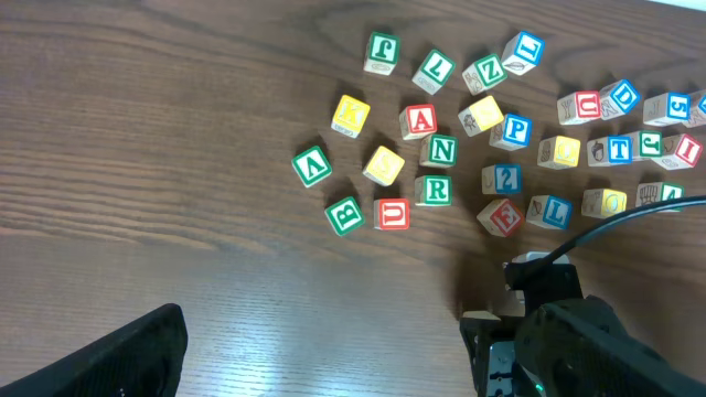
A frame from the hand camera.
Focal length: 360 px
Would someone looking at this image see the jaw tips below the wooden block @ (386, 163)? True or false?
True
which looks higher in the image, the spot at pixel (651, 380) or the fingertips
The fingertips
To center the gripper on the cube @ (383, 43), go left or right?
Right
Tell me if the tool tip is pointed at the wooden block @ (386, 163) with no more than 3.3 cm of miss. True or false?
False
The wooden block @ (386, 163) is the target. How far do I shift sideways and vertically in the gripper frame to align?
Right: 3.1 cm / down: 5.5 cm
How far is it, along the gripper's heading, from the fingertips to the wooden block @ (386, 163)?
27.0 cm
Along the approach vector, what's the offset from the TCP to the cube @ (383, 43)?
32.9 cm
